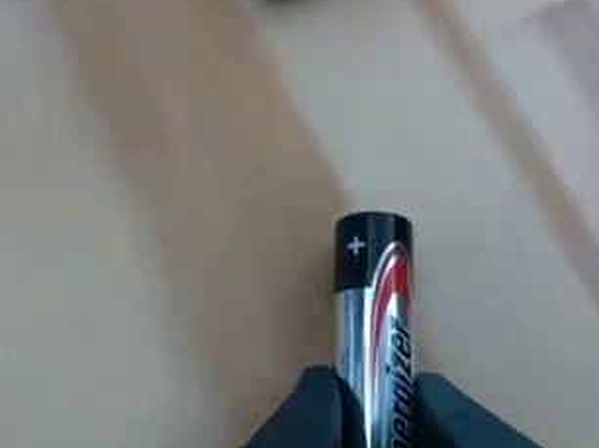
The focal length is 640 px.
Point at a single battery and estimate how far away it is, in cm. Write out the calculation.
Position in the image: (372, 358)
Edges: (337, 358), (414, 358)
Size in pixels = 414 - 337 = 77 px
True size ≈ 1.2 cm
Distance from the camera = focal length · true size / size in pixels = 640 · 1.2 / 77 = 10.0 cm
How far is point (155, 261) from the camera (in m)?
0.112
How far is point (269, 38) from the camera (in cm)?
12.8
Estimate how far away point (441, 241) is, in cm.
12.2
